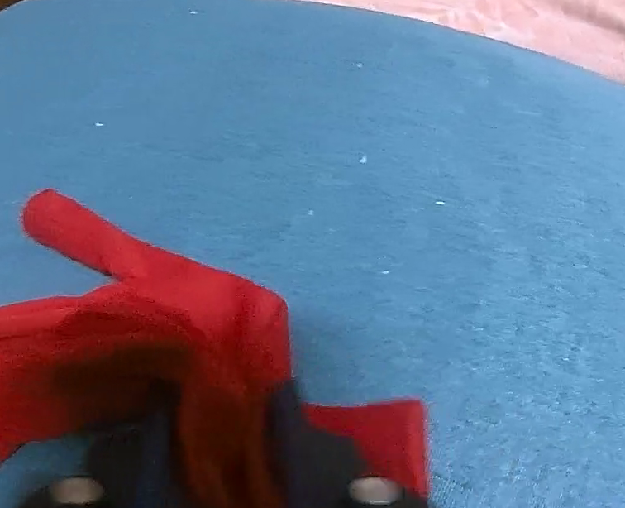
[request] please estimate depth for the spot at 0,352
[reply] About 11.8 cm.
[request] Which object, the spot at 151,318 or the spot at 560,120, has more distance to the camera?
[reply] The spot at 560,120.
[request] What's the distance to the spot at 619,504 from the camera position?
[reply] About 11.0 cm.
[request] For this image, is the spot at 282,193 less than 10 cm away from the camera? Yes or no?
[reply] No.
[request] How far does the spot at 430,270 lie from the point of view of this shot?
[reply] About 16.0 cm.
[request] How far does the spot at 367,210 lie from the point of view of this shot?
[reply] About 17.7 cm.
